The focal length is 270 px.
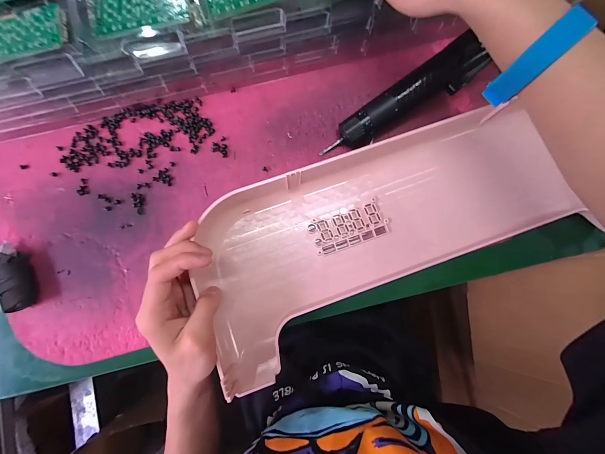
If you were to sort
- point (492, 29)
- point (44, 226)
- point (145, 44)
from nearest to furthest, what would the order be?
point (492, 29), point (145, 44), point (44, 226)

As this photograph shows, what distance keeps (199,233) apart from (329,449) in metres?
0.264

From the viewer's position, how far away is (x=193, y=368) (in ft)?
0.759

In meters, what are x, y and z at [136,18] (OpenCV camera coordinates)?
(-0.163, -0.206, 0.265)

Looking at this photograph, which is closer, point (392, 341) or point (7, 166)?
point (7, 166)

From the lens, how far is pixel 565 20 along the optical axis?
0.179 metres

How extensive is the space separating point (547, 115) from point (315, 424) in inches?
14.99

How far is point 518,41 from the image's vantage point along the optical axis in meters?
0.197

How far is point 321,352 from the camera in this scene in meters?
0.408

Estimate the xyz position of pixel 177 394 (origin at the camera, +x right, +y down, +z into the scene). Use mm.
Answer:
(-118, 157, 252)

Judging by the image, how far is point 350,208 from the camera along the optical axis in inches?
12.03

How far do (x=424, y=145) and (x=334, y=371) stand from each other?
1.099 feet

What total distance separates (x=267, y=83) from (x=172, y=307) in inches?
10.71

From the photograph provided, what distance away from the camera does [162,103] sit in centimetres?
31.9

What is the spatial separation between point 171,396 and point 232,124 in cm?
29.4

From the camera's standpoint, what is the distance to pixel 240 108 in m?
0.323

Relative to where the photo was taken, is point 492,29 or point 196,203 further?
point 196,203

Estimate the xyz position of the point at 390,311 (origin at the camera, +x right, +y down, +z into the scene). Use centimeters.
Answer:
(15.1, 14.4, 45.7)

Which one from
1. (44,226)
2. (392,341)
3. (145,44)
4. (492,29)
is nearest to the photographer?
(492,29)

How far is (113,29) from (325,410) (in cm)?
47.6

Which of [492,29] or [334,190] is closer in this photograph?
[492,29]

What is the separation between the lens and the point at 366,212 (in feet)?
1.002

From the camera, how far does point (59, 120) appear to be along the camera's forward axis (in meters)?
0.301
